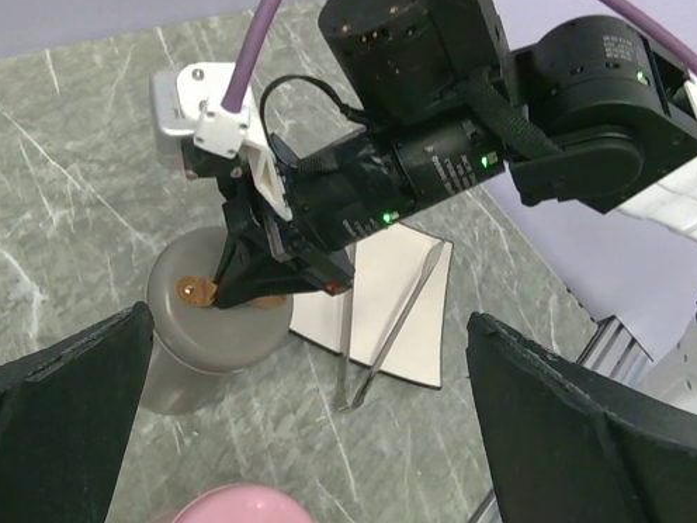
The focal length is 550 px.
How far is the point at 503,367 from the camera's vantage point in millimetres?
121

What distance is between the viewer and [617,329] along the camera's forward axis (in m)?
0.88

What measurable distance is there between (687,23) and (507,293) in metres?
0.40

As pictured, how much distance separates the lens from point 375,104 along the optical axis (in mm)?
260

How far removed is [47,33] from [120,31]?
0.319 feet

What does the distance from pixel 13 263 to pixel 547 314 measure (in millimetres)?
687

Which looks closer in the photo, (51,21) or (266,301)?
(266,301)

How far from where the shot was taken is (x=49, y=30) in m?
0.59

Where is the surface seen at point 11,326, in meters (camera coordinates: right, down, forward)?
(-0.293, 0.057, 0.466)

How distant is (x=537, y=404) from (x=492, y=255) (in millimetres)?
740

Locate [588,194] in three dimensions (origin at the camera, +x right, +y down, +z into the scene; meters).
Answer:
(0.113, -0.032, 0.262)

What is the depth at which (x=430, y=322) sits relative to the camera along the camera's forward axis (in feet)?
2.22

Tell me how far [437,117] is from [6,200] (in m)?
0.44

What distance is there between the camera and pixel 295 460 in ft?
1.76

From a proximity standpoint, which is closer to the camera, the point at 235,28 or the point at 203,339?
the point at 203,339

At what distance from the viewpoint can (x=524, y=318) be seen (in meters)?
0.79

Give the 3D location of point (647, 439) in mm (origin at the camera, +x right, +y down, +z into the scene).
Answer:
(36, 22, 68)

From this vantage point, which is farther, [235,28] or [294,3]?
[294,3]

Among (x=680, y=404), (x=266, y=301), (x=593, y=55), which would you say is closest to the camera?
(x=593, y=55)

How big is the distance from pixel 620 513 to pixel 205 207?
23.13 inches

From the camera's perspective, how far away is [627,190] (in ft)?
0.89

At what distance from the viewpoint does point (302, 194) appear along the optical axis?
0.29 metres

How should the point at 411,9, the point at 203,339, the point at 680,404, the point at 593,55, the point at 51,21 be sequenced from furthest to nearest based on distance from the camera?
the point at 51,21, the point at 680,404, the point at 203,339, the point at 593,55, the point at 411,9
